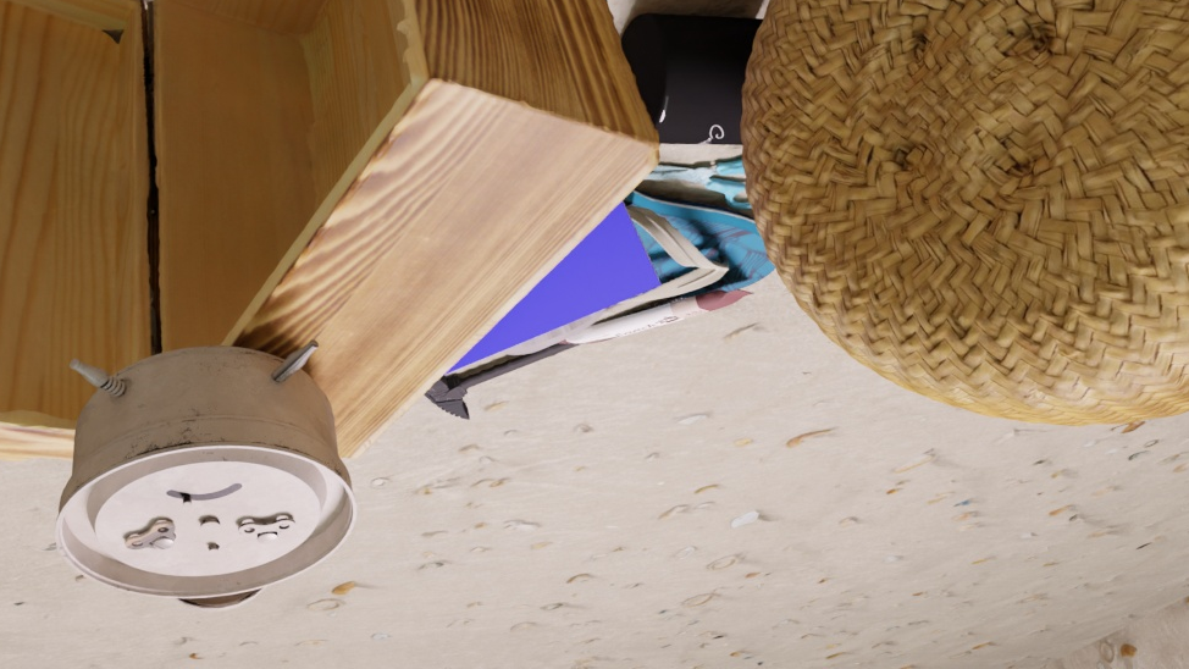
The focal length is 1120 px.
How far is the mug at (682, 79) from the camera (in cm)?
70.4
